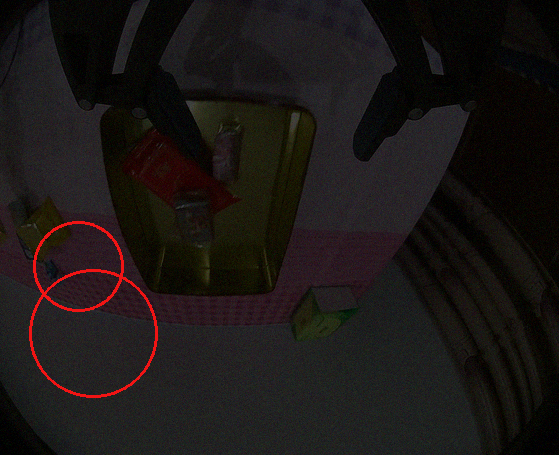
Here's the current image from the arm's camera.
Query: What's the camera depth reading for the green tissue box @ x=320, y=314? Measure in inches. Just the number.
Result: 13.7
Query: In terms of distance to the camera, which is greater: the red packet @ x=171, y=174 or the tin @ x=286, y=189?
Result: tin
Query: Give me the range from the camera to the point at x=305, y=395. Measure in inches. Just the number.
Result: 13.6
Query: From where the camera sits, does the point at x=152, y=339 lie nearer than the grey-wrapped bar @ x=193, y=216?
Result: No
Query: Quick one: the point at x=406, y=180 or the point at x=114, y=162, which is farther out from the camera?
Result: point at x=406, y=180
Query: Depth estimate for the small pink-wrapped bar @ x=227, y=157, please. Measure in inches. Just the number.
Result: 6.9
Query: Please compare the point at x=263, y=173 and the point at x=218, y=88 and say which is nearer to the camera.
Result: point at x=218, y=88
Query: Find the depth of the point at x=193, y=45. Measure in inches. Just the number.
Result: 5.1
